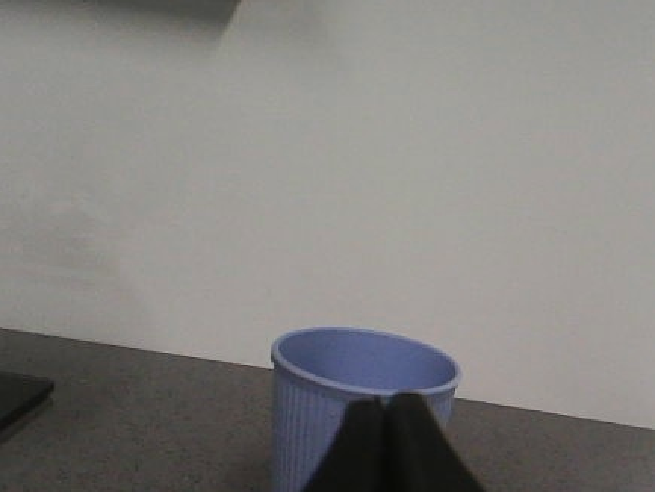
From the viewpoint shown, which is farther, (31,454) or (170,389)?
(170,389)

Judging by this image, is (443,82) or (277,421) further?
(443,82)

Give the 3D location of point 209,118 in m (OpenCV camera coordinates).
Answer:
(-0.090, -0.097, 0.580)

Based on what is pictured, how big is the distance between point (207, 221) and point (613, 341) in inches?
12.89

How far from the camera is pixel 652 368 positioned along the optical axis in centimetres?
55.4

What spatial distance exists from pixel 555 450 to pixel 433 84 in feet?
0.911

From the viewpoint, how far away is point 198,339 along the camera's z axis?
0.600 meters

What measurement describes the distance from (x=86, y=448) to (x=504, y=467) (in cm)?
25.4

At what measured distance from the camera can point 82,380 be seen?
1.737 ft

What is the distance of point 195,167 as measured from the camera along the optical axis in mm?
585

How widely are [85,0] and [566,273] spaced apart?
1.367ft

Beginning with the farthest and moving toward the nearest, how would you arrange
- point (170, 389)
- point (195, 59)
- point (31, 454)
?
point (195, 59) → point (170, 389) → point (31, 454)

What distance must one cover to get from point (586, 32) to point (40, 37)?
1.330ft

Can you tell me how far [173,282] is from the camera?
23.46 inches

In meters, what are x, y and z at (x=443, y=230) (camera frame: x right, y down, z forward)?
(0.090, -0.012, 0.565)

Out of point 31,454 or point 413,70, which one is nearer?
point 31,454

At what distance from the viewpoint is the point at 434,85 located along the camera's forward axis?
0.548m

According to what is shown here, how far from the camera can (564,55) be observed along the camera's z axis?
20.69 inches

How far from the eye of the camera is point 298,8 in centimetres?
55.6

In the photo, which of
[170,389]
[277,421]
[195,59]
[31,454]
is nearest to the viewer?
[277,421]

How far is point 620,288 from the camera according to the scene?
0.547m

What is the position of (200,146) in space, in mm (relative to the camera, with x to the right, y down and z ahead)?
(-97, -77, 583)

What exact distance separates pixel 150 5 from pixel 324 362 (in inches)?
13.84
